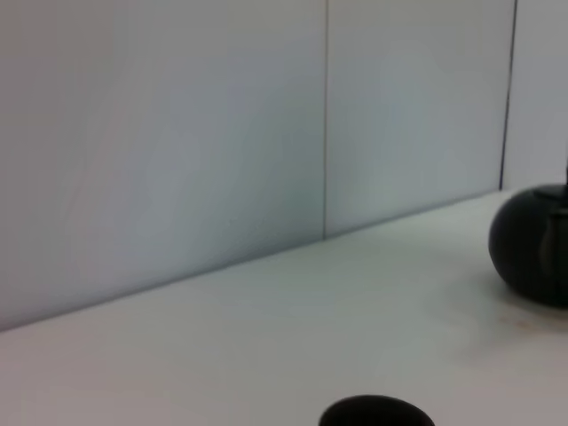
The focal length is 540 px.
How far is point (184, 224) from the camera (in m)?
0.53
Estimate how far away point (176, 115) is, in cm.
49.9
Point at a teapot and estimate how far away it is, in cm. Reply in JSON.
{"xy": [537, 257], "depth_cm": 40.9}
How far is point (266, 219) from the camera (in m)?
0.59
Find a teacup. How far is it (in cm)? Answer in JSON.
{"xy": [377, 413], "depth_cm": 24.9}
